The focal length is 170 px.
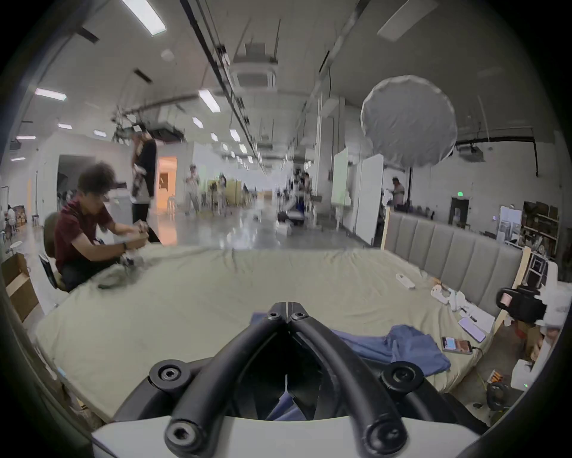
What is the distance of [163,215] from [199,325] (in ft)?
19.664

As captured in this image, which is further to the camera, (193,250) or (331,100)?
(331,100)

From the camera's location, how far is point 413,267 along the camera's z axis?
936 mm

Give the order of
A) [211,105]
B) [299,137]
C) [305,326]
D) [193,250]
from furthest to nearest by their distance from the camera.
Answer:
[299,137], [211,105], [193,250], [305,326]

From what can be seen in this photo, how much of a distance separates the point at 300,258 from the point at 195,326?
29.88 inches

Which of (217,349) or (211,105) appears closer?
(217,349)

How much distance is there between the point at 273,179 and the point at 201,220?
4.027 meters

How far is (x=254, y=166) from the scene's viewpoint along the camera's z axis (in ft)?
24.752

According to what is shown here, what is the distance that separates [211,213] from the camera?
18.682 ft

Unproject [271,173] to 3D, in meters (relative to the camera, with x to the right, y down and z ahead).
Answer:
(-0.690, -2.597, 7.484)

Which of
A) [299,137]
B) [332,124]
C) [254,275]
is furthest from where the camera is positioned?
[299,137]

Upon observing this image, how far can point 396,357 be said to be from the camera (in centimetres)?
32.8

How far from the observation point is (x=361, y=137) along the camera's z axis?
248.73 inches

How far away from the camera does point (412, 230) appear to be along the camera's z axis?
1.001 meters

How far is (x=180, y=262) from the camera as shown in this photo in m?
0.849

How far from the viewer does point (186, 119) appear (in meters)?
5.638

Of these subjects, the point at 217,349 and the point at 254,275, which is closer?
the point at 217,349

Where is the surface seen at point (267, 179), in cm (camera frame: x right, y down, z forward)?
(-84.7, -228.0, 747.5)

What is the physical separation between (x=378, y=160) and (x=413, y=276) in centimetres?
262.5

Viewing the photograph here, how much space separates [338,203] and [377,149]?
9.753 feet

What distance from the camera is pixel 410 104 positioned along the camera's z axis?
803 mm

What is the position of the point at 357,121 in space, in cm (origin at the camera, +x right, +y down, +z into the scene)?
(312.8, -477.7, 611.4)

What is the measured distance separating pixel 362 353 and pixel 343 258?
0.784 meters
